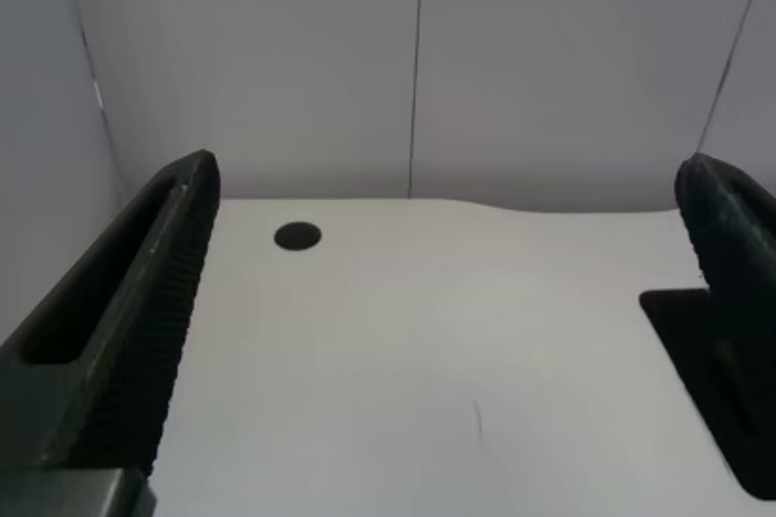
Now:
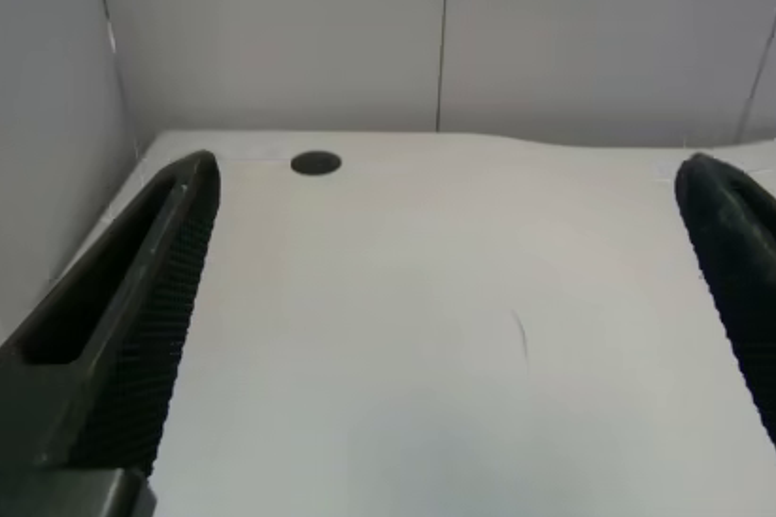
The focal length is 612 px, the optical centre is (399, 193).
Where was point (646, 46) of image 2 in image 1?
[600, 120]
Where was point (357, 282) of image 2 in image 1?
[337, 368]
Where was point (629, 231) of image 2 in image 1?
[578, 306]
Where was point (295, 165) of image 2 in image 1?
[278, 238]
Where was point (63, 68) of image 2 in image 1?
[65, 171]
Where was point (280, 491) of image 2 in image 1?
out of view
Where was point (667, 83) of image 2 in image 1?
[619, 152]
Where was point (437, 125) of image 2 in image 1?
[409, 188]
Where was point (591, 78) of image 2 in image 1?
[551, 147]
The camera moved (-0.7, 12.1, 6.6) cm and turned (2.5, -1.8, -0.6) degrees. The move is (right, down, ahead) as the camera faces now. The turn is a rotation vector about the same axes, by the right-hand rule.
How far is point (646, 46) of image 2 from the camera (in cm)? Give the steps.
Match in image 1: (600, 120)
Lens distortion: small
With the camera's turn undone = (600, 120) rotated by (-2.5, 1.8, 0.6) degrees = (621, 149)
Parallax in y = 149 - 46 = 103 px
Pixels from centre = 149 - 193 = -44 px
Depth = (focal length * move down - pixels from centre * move ahead) / parallax = (612 * 12.1 - (-44) * 6.6) / 103 = (7405.2 - (-290.4)) / 103 = 7695.6 / 103 = 74.7 cm
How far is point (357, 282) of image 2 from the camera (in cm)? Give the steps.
Match in image 1: (337, 368)
Lens distortion: small
With the camera's turn undone = (337, 368) rotated by (-2.5, 1.8, 0.6) degrees = (354, 396)
Parallax in y = 396 - 282 = 114 px
Pixels from centre = 396 - 193 = 203 px
Depth = (focal length * move down - pixels from centre * move ahead) / parallax = (612 * 12.1 - 203 * 6.6) / 114 = (7405.2 - 1339.8) / 114 = 6065.4 / 114 = 53.2 cm
